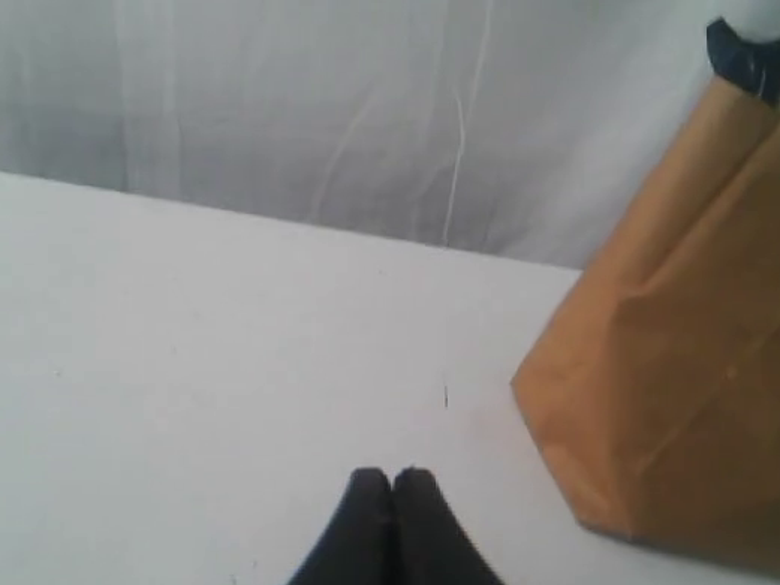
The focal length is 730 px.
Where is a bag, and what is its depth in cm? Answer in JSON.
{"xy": [687, 389], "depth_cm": 41.5}
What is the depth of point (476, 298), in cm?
68.1
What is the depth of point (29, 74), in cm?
78.4
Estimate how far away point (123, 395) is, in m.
0.50
